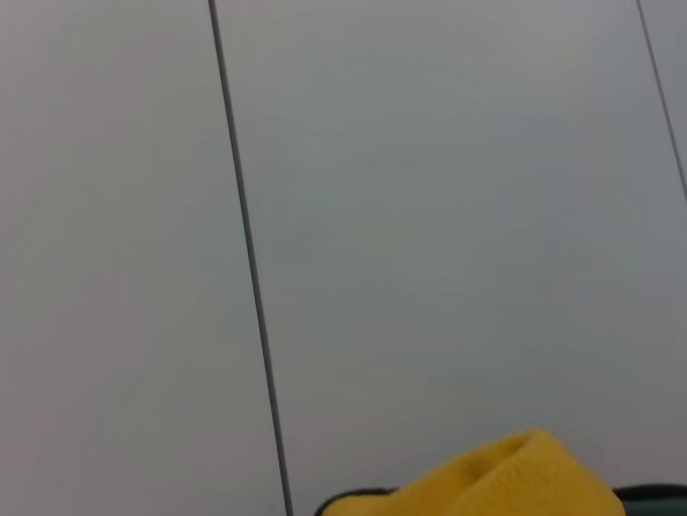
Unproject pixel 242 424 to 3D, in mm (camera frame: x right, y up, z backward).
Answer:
(-54, -90, -380)

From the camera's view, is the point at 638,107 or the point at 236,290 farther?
the point at 638,107

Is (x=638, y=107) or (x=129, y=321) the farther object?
(x=638, y=107)

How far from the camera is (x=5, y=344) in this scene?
1.142 feet

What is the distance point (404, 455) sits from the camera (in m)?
0.41

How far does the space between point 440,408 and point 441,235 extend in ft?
0.36

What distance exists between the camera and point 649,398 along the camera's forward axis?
1.609 feet

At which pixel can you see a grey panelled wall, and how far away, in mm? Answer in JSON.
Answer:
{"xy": [436, 204], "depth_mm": 457}

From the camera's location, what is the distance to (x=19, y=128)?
37.5cm

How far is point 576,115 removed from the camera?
0.52 meters

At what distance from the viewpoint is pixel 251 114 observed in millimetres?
426

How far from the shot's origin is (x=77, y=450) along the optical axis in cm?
34.9

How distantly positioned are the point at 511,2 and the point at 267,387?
0.33 meters

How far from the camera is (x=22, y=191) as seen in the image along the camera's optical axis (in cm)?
36.8

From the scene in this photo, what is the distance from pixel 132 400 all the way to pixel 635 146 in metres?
0.40

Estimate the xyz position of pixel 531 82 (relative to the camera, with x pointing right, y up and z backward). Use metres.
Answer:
(0.134, 0.126, -0.510)

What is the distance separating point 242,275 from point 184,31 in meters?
0.15

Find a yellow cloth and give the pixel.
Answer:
[494,489]
